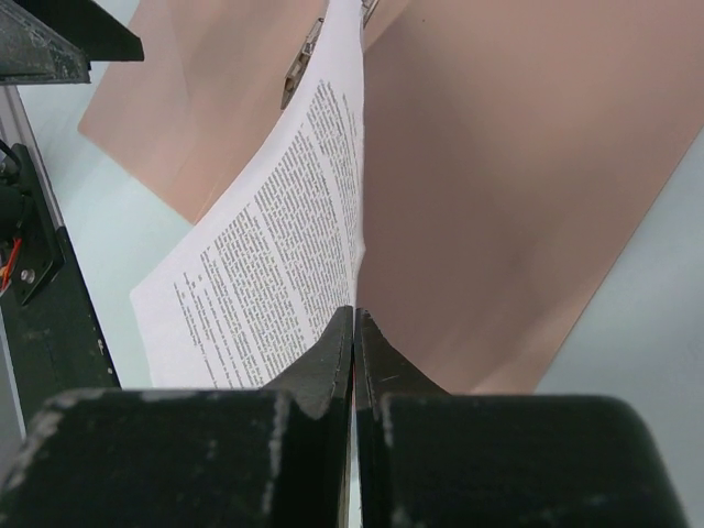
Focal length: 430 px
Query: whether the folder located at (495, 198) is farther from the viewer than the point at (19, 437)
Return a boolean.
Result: false
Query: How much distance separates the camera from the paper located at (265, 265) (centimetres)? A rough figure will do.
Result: The depth is 28 centimetres.
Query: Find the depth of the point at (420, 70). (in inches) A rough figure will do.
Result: That's 10 inches.
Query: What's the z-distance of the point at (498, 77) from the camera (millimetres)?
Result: The point at (498, 77) sits about 228 millimetres away.
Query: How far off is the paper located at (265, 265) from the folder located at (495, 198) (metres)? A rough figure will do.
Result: Roughly 0.15 metres.
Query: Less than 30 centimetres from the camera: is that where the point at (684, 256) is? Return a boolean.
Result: true
